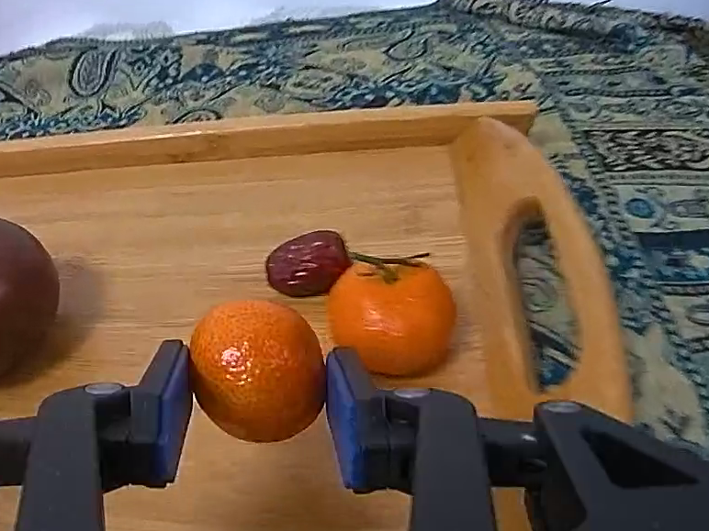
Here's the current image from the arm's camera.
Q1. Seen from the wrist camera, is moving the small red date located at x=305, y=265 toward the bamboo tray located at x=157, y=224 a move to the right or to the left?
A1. left

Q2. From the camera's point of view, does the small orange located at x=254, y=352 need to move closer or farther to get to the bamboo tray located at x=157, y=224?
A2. farther

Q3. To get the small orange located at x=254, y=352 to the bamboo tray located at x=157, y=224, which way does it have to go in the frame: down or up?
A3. up

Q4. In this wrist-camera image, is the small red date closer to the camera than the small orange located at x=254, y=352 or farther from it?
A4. farther

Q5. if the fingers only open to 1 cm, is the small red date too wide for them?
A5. yes

